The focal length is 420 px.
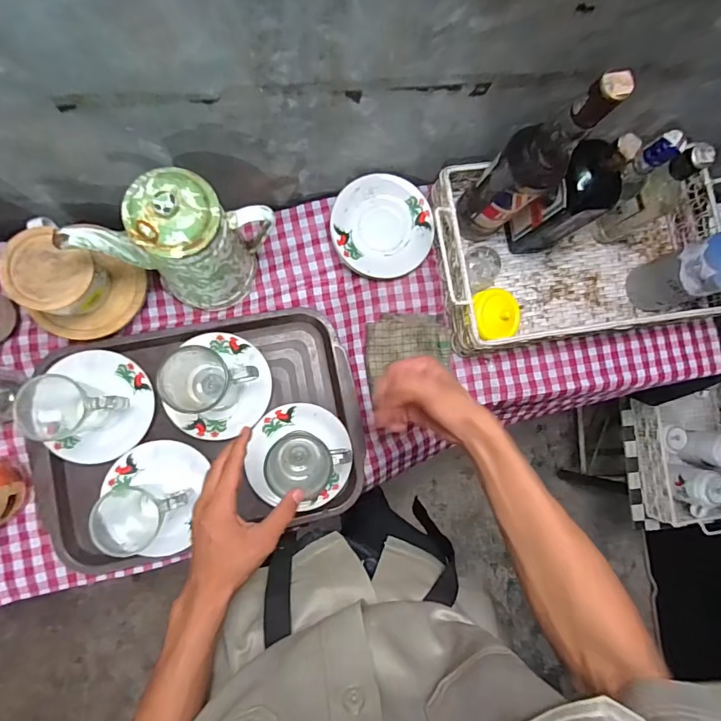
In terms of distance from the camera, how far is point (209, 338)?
60.1cm

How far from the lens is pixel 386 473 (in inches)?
25.33

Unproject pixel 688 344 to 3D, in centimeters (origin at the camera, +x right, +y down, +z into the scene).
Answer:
(52.2, -2.5, 67.6)

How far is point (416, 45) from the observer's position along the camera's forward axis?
399 millimetres

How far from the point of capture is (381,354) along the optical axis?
603 millimetres

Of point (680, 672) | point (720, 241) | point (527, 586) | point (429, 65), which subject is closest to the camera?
point (527, 586)

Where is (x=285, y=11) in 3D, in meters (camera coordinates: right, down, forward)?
(-0.060, -0.282, 0.343)

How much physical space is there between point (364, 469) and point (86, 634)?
3.549ft

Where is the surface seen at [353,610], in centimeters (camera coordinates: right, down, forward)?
(-0.5, 20.3, 34.5)

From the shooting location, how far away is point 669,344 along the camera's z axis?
2.207ft

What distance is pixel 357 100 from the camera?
45.7 cm

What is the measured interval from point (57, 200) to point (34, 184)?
4.3 cm

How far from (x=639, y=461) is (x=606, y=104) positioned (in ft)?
2.988

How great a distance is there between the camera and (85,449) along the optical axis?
57.1 centimetres

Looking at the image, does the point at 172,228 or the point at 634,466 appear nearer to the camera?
the point at 172,228

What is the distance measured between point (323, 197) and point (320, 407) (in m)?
0.315

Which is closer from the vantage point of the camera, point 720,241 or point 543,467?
point 720,241

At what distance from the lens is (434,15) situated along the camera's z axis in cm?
37.0

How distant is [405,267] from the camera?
0.616 m

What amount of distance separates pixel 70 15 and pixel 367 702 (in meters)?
0.543

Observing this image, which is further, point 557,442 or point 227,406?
point 557,442

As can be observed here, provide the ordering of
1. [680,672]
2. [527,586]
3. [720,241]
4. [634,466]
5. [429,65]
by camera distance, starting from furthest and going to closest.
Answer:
[680,672], [634,466], [720,241], [429,65], [527,586]

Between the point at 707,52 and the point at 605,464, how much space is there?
3.675 ft
